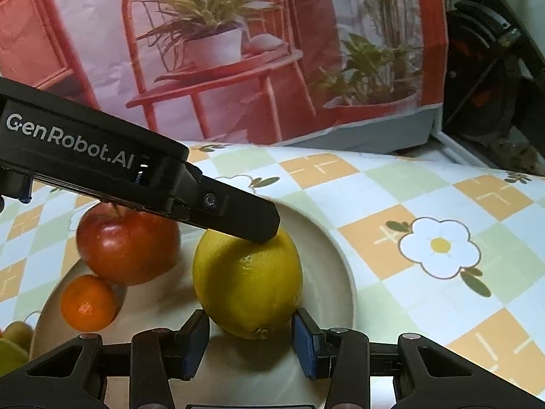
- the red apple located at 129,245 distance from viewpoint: 18.4 centimeters
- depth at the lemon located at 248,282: 12.9 centimeters
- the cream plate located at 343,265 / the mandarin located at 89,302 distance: 15.1 centimeters
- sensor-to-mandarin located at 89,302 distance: 18.4 centimeters
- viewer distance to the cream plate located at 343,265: 16.6 centimeters
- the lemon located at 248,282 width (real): 4.8 centimeters
